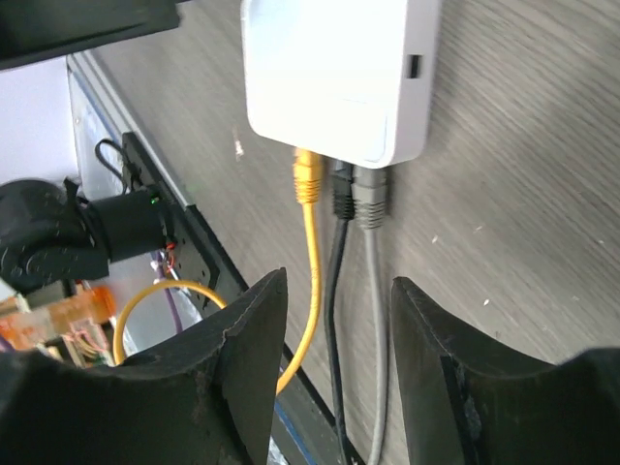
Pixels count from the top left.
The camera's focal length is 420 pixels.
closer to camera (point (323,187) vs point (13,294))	Point (323,187).
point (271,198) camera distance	11.2 inches.
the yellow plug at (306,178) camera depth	8.8 inches.
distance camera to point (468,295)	7.0 inches.
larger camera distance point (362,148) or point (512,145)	Point (362,148).
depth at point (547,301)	5.9 inches.
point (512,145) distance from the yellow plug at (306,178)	4.2 inches.
